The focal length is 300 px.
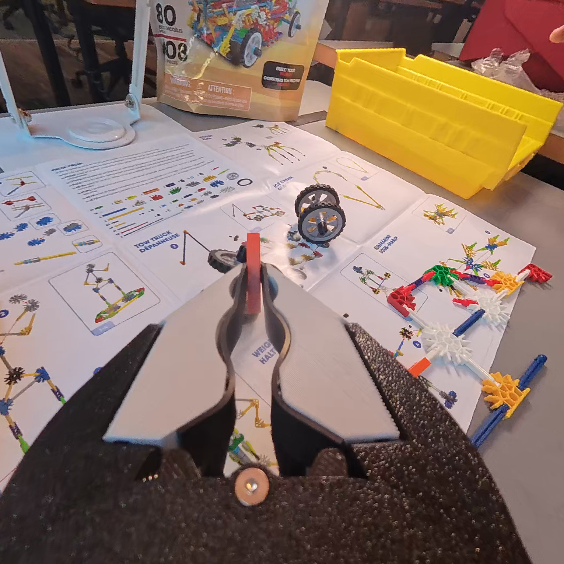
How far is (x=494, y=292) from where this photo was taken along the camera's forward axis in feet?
1.02

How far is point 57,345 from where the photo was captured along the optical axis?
0.18 m

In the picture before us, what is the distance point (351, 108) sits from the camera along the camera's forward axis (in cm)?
49.6

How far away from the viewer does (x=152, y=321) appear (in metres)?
0.20

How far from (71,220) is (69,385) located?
16.0cm

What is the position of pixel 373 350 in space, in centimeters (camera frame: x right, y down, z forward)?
(2.6, 2.1, 8.8)

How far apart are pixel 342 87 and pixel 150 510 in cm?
56.9

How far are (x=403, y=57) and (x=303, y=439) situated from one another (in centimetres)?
72.4

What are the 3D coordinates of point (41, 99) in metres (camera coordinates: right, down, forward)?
(-1.611, -1.208, 1.932)

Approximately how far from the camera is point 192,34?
422 millimetres

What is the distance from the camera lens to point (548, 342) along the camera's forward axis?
0.28m

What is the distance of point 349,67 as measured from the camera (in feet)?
1.53

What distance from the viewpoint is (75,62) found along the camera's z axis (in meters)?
2.40

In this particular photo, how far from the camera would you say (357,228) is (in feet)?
1.11

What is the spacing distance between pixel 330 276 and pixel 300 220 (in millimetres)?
61

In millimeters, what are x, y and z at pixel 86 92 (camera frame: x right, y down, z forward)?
(-1400, -1340, 2093)

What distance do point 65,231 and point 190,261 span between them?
0.359ft

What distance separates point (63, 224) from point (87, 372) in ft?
0.49
